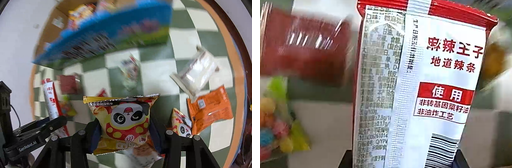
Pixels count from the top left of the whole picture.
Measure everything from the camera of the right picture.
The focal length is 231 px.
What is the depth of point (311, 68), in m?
0.223
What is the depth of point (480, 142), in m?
0.278
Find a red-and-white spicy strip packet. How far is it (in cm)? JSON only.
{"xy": [416, 110], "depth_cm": 9.4}
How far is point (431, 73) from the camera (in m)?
0.090
